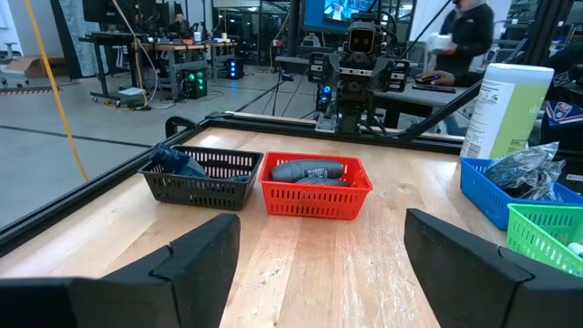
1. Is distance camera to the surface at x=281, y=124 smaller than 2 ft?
No
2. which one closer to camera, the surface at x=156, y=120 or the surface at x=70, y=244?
The surface at x=70, y=244 is in front.
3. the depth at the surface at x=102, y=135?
Approximately 11 ft.
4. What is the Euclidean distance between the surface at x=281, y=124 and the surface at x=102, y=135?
It comes to 10 ft.
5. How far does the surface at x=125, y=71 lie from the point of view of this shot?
Close to 16 ft.
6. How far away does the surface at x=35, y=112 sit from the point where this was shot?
Somewhere near 13 ft.
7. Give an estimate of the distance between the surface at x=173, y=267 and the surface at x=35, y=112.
17 ft or so.
